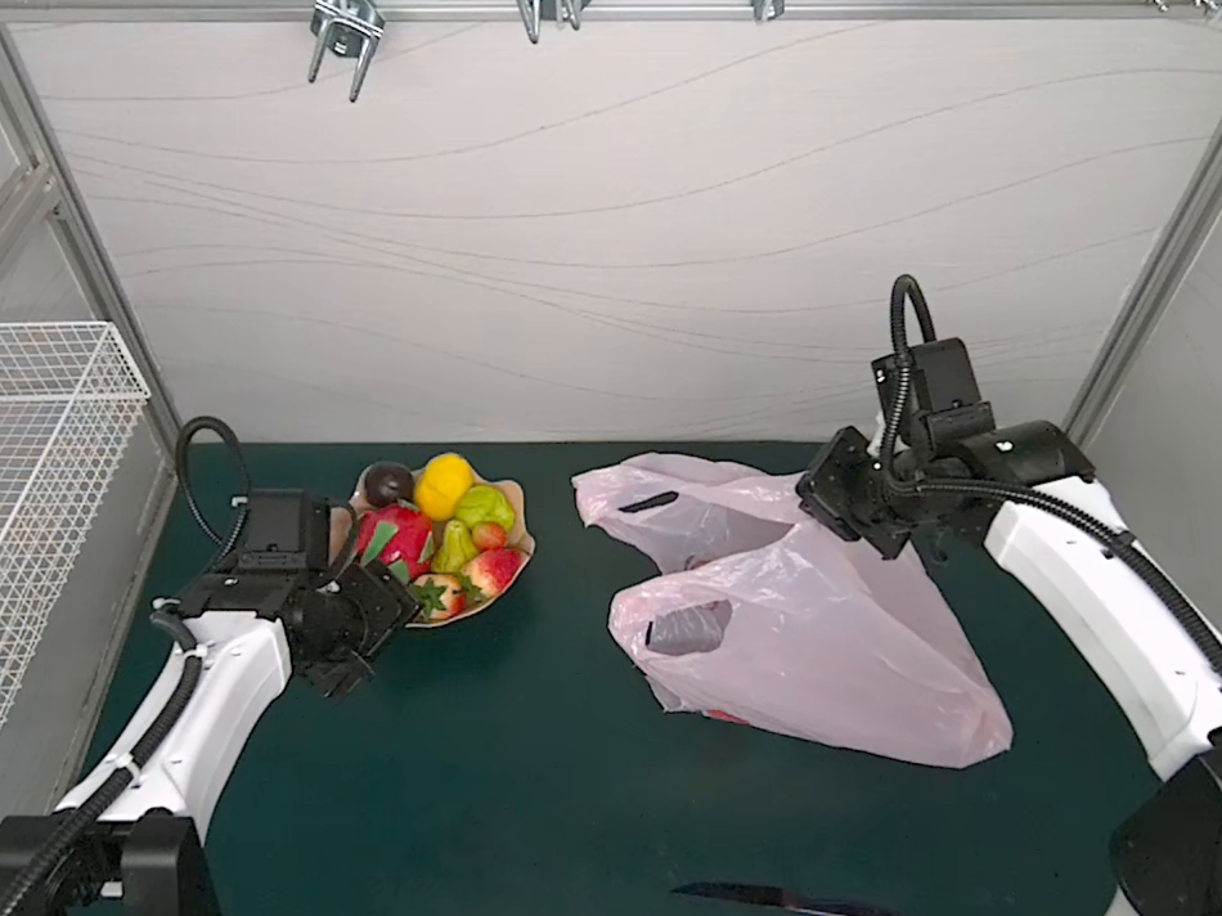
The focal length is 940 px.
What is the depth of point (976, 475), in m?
0.58
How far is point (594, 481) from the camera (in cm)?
90.9
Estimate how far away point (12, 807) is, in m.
0.91
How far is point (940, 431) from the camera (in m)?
0.65
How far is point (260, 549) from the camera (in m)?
0.69
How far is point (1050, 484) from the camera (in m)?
0.58
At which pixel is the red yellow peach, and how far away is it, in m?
(499, 564), 1.030 m
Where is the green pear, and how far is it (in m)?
(454, 555), 1.044 m
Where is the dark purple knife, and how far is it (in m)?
(804, 903), 0.869 m
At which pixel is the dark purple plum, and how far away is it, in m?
(387, 484), 1.091 m
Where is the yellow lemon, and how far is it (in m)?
(445, 481), 1.096 m
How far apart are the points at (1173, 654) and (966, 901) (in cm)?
46.2
